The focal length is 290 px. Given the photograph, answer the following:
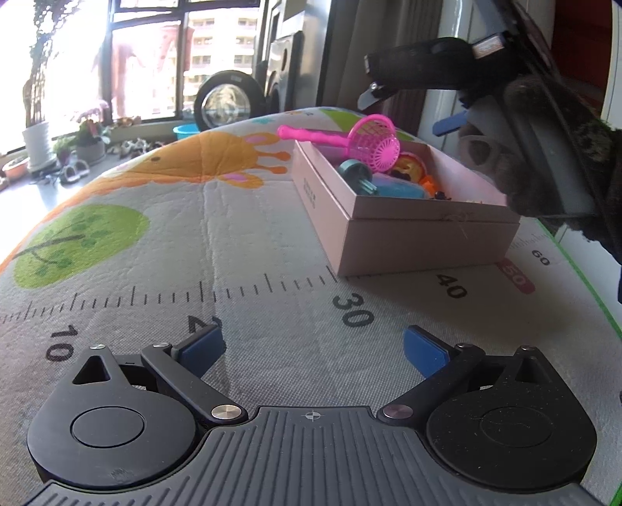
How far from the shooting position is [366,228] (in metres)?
0.202

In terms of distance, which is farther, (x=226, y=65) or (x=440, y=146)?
(x=226, y=65)

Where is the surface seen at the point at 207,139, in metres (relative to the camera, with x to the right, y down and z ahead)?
(-0.169, -0.188, 0.419)

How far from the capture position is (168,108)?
6.914ft

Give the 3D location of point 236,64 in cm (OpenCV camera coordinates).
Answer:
(-64.9, -164.9, 203.3)

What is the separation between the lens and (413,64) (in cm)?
17.1

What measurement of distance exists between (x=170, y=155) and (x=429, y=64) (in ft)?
1.180

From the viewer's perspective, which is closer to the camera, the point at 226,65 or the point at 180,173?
the point at 180,173

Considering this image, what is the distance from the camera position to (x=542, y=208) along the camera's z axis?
0.149 meters

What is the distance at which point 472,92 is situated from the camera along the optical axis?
0.165 m

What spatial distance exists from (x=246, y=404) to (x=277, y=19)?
2175mm

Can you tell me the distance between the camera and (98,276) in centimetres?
18.3

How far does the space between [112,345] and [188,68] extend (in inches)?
103.34

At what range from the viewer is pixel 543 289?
25.0cm

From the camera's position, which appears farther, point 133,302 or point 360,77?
point 360,77

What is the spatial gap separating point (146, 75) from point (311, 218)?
2.643m

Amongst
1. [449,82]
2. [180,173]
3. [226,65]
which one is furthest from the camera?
[226,65]

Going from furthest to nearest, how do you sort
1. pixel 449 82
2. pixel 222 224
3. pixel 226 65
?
1. pixel 226 65
2. pixel 222 224
3. pixel 449 82

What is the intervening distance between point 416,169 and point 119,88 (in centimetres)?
275.0

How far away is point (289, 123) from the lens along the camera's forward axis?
51.4 centimetres

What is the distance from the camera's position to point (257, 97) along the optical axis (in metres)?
1.498

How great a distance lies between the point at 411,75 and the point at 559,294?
0.288 meters

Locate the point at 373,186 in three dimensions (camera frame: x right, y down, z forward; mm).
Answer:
(48, -56, 225)
